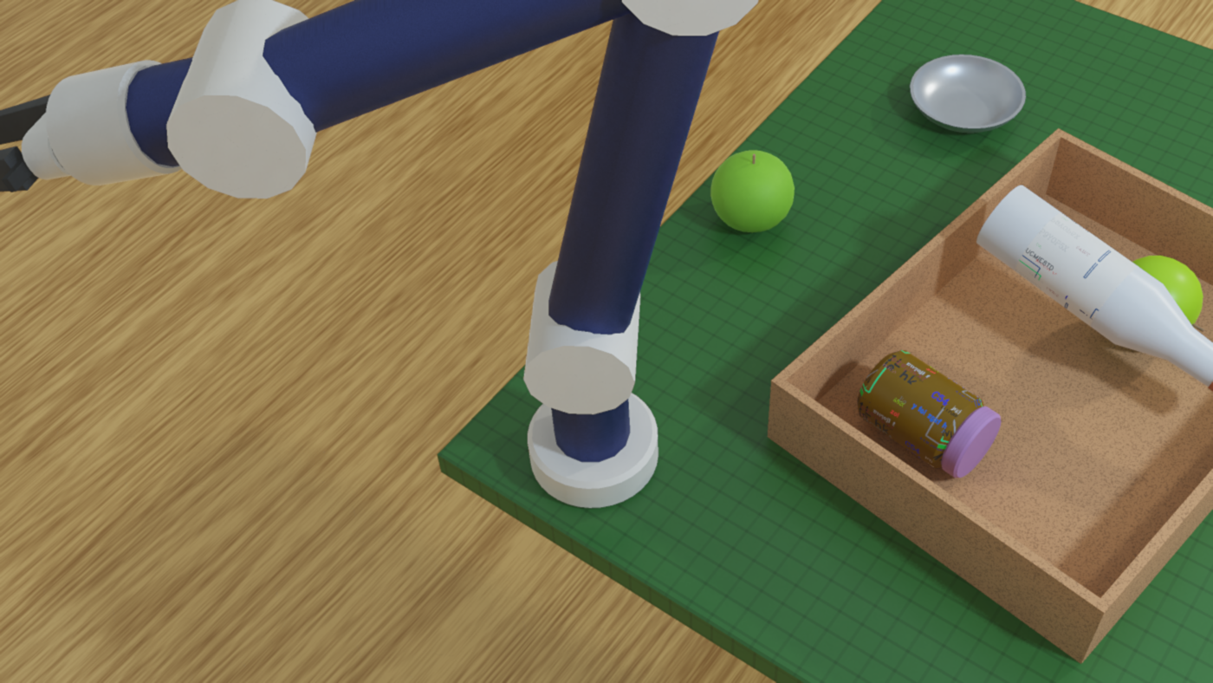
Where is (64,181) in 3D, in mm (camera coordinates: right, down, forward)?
(-938, -277, 2439)

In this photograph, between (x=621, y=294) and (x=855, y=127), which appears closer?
(x=621, y=294)

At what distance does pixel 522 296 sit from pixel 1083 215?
107.2 cm

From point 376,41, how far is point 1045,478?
651 millimetres

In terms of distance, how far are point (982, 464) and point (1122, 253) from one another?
11.07 inches

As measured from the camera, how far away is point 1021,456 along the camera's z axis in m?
1.143

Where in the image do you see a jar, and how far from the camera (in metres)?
(928, 413), 1.100 metres

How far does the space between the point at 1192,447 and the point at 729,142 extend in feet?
4.526

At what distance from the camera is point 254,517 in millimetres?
1972

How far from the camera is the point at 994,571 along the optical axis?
1040mm

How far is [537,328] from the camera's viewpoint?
1020mm

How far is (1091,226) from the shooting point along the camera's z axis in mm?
1304

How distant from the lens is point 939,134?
139.8cm

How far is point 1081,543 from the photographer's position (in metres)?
1.088

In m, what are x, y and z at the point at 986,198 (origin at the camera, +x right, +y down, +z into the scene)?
(0.332, -0.125, 1.232)

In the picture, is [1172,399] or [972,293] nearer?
[1172,399]

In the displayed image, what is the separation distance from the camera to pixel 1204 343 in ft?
3.607

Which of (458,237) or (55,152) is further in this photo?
(458,237)
